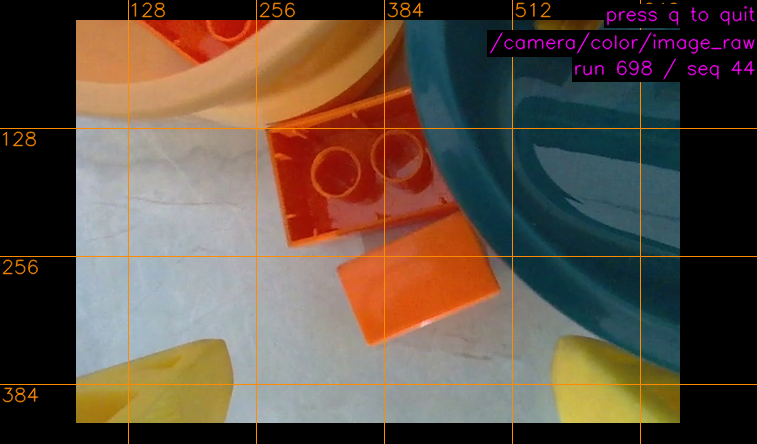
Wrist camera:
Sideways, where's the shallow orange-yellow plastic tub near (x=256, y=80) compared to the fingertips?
2.2 centimetres to the left
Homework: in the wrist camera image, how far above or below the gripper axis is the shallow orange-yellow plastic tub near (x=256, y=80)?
5.9 centimetres up
